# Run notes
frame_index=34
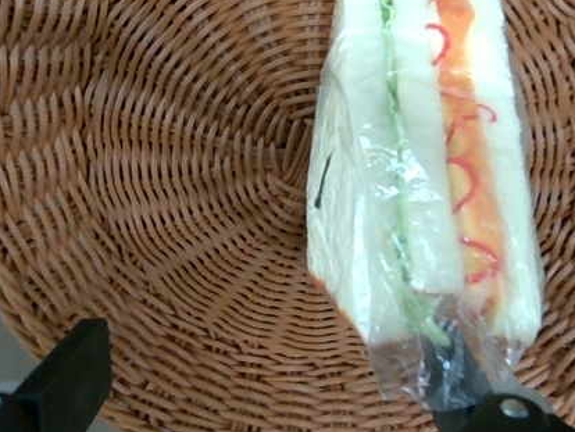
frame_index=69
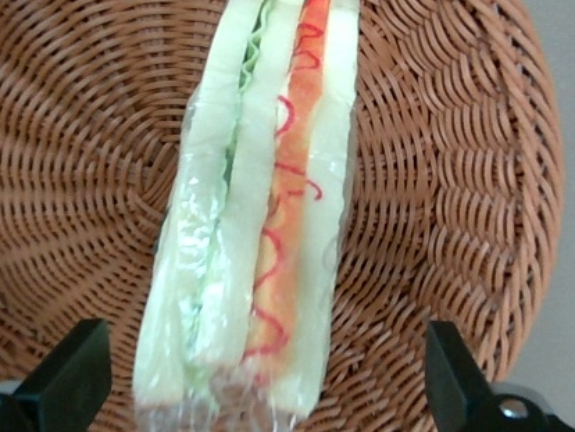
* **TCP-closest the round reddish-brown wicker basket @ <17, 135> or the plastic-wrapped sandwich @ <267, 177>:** the plastic-wrapped sandwich
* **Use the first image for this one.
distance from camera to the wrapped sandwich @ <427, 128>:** 14 centimetres
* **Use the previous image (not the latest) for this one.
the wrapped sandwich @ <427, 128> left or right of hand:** right
